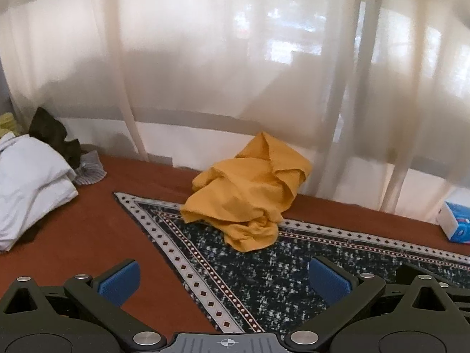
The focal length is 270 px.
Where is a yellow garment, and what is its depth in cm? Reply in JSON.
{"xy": [243, 194], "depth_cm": 47.6}
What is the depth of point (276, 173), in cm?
53.7
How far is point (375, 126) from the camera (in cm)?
48.3
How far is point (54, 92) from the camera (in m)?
0.614
